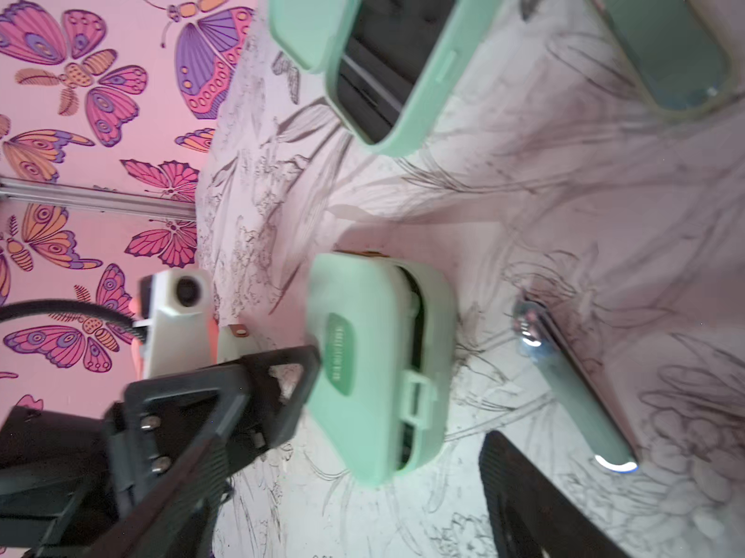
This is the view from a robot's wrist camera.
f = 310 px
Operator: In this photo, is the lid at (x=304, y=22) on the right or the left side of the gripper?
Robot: Left.
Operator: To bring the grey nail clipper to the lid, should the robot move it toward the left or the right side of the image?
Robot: Left.
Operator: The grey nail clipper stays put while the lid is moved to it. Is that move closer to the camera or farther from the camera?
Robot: Closer.
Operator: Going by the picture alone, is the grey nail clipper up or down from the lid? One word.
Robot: Down.
